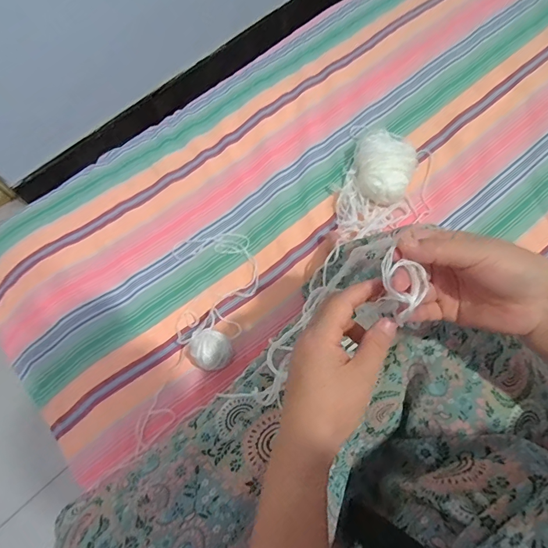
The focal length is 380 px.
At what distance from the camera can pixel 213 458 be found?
37.1 centimetres

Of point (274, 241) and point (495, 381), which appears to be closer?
point (495, 381)

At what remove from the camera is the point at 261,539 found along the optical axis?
10.48 inches

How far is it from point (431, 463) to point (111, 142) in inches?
49.11

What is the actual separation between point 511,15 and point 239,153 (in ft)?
2.091

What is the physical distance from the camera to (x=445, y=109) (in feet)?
2.370

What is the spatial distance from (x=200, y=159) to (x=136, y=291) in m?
0.262

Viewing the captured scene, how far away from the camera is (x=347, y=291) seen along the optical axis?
29.1 cm

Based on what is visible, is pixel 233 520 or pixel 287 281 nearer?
pixel 233 520

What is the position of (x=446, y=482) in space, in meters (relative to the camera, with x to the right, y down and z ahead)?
(0.149, 0.180, 0.326)

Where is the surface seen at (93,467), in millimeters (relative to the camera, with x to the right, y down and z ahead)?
(-238, 255, 499)

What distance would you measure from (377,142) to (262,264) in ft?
0.871

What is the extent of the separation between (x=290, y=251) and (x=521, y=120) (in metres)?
0.495

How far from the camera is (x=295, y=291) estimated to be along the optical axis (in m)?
0.584

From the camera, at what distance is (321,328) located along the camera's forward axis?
0.900ft

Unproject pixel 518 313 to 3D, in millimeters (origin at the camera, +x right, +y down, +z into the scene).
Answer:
(179, 29, 277)

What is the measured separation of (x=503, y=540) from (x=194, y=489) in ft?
0.835

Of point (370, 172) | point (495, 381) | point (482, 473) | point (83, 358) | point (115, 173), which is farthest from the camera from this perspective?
point (115, 173)

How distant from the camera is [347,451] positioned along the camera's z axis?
0.395 metres

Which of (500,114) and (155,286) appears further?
(500,114)

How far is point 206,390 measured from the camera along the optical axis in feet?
1.670

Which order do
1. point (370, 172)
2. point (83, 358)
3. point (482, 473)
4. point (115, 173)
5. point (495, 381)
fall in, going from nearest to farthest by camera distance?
point (482, 473), point (495, 381), point (83, 358), point (370, 172), point (115, 173)

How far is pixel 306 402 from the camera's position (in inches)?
10.14
